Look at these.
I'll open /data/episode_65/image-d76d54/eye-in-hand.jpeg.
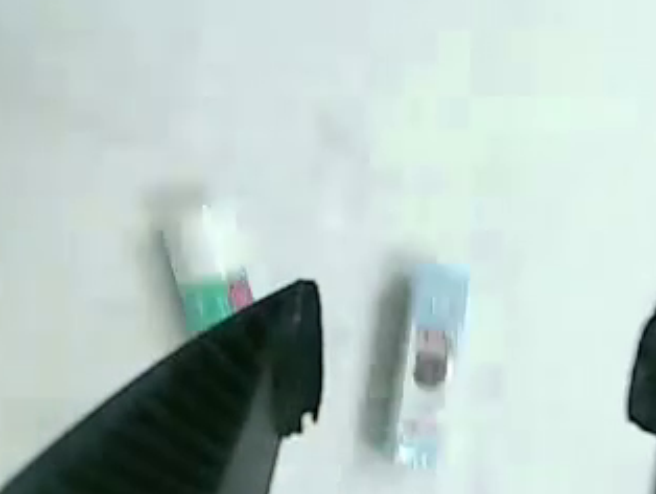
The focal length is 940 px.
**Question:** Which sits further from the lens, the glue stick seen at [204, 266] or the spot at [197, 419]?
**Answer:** The glue stick seen at [204, 266].

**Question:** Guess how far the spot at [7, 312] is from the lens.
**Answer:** 31.8 cm.

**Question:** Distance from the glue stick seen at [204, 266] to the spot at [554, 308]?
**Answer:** 13.8 cm.

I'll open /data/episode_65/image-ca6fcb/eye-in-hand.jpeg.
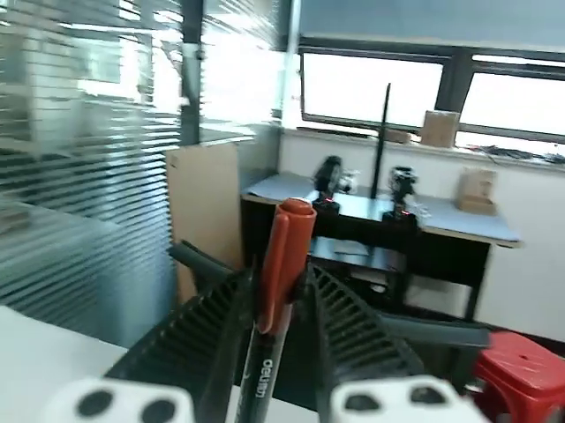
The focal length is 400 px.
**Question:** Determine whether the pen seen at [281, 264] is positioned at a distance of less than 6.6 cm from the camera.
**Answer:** No.

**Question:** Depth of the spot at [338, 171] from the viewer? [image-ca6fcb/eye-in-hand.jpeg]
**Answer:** 136.5 cm.

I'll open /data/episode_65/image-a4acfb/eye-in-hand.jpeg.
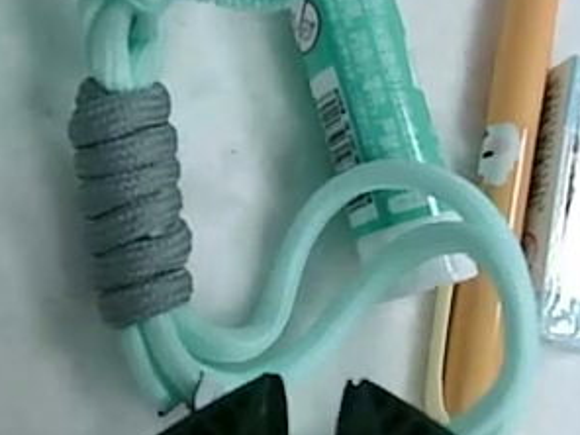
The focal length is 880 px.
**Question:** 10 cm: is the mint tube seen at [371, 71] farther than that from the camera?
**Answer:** Yes.

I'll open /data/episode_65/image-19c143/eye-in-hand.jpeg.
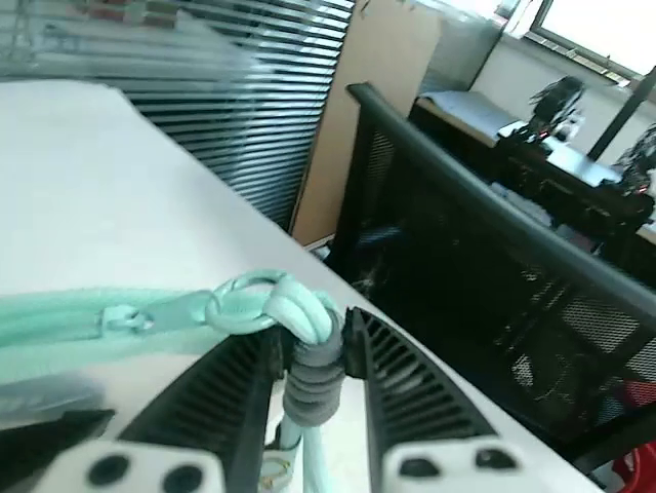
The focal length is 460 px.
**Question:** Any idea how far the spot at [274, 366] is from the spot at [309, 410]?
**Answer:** 3.1 cm.

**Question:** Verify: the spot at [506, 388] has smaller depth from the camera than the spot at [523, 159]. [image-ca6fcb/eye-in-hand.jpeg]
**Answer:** Yes.

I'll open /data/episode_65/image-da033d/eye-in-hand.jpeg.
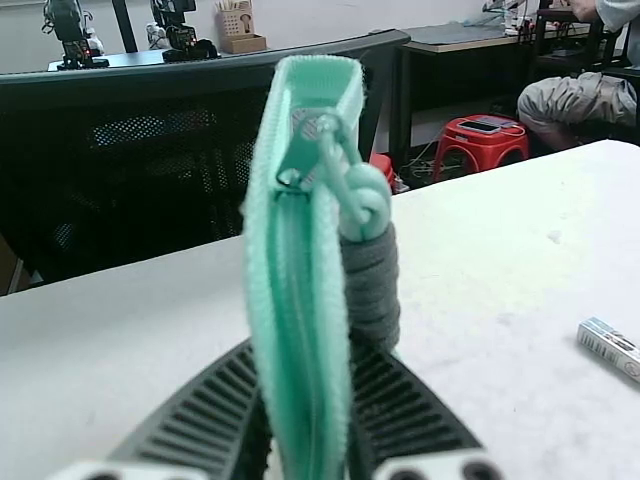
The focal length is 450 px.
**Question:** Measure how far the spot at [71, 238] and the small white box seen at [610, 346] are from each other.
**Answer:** 56.6 cm.

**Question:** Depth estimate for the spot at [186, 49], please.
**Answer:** 140.6 cm.

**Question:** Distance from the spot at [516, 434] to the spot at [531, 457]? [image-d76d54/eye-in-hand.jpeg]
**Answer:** 1.0 cm.

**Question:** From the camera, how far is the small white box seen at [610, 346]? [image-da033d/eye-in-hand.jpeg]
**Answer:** 33.1 cm.

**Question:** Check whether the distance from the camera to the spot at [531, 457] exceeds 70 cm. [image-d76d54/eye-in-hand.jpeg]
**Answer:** No.

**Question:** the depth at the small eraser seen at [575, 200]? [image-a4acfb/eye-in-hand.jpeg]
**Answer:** 17.1 cm.

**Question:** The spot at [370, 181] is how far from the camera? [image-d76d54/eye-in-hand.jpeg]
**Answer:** 36.2 cm.

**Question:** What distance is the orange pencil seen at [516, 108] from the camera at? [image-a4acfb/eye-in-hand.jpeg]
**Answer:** 17.6 cm.

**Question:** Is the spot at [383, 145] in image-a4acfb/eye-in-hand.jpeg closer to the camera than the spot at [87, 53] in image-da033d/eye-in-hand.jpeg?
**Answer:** Yes.

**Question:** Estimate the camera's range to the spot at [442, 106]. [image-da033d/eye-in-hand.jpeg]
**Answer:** 238.1 cm.

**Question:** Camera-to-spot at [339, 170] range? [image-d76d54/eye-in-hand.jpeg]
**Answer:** 36.0 cm.

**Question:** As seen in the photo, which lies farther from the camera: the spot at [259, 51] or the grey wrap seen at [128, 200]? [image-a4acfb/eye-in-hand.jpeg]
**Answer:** The spot at [259, 51].

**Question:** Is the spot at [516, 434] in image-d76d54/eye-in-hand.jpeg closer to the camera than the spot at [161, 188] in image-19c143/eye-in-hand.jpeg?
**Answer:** Yes.

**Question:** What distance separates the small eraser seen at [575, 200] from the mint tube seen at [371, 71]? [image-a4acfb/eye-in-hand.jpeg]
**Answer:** 5.1 cm.

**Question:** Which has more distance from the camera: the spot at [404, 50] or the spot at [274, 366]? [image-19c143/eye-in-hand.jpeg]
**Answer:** The spot at [404, 50].

